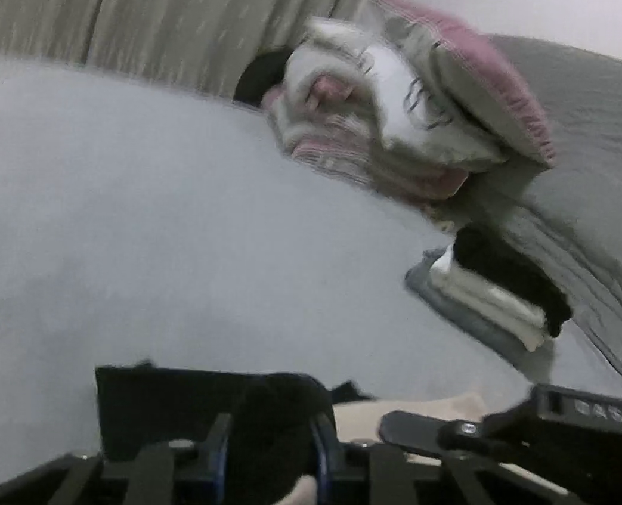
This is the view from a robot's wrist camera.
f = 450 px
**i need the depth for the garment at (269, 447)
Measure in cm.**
11.8

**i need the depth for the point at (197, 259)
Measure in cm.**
41.4

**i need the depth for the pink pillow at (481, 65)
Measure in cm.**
79.6

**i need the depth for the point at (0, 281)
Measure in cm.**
26.5

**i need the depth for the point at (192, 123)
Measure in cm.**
95.5

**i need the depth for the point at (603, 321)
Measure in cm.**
70.5

